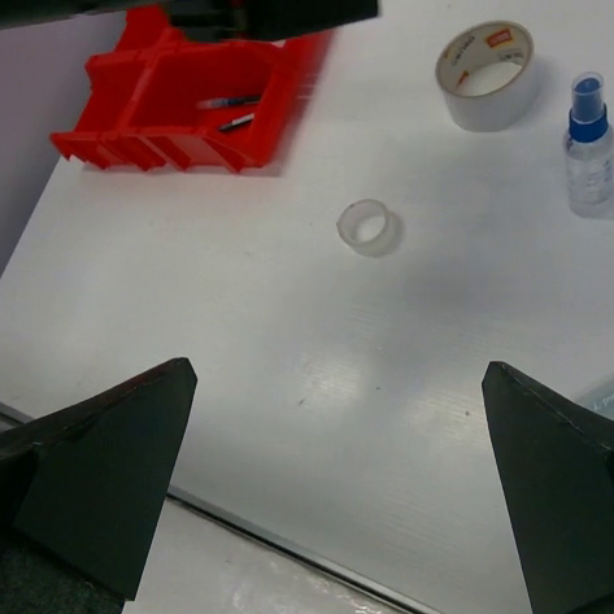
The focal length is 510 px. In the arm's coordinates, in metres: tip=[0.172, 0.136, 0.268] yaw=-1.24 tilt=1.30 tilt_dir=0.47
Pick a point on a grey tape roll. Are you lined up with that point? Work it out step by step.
Grey tape roll: at (487, 44)
Where the gripper would land if it went straight down: (507, 460)
Offset right in the image: about 0.027 m (measured parallel to the ground, though from here the point appears left of the landing spot)
Offset up in the image: about 0.365 m
Image right, in the arm's axes = (cos(yaw), sin(yaw)) = (cos(-1.24), sin(-1.24)) = (0.325, -0.946)
Image up, in the arm's axes = (-sin(yaw), cos(yaw)) = (0.946, 0.325)
Move = offset right * image right + offset up * image up = 0.027 * (0.325, -0.946) + 0.365 * (0.946, 0.325) = (0.354, 0.093) m
Target = tip + move = (0.172, 0.136) + (0.354, 0.093) = (0.526, 0.229) m
Distance to move = sqrt(0.354^2 + 0.093^2) = 0.366 m
Lined up (within 0.02 m)? 0.366 >= 0.02, so no
